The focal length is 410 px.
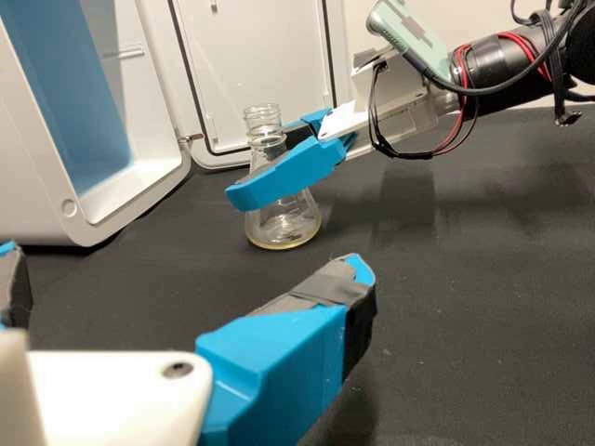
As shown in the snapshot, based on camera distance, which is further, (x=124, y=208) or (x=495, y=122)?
(x=495, y=122)

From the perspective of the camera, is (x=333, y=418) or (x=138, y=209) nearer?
(x=333, y=418)

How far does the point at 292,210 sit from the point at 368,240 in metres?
0.085

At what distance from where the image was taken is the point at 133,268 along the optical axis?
0.424 meters

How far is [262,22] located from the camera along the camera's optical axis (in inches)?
23.44

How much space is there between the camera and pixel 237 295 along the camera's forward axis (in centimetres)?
35.3

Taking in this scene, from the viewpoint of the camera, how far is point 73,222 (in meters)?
0.442

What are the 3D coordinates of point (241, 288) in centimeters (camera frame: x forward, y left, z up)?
(36.1, 4.7, -5.6)

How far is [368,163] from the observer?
0.589m

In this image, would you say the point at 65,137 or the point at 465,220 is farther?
the point at 65,137

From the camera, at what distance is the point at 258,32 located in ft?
1.967

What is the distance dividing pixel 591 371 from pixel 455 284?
0.103 m

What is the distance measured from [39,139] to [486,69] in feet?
1.319

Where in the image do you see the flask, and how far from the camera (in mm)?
[279, 218], 371 mm

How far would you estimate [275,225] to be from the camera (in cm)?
37.3

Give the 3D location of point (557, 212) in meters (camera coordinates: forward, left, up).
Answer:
(0.396, -0.246, 0.012)

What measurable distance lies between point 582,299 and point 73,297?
0.415 m

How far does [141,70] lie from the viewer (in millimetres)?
588
